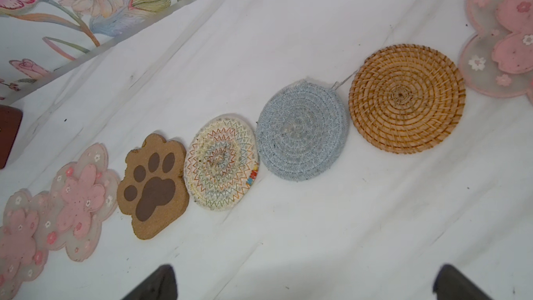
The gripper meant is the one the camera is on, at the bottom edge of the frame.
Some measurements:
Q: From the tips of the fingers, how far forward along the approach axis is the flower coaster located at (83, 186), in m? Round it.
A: 0.26m.
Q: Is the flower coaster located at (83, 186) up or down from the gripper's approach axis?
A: Down.
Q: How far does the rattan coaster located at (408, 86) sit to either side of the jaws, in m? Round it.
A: Right 0.11m.
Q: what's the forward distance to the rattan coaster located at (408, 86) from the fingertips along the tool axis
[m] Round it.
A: 0.19m.
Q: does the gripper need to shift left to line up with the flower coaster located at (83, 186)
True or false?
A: True.
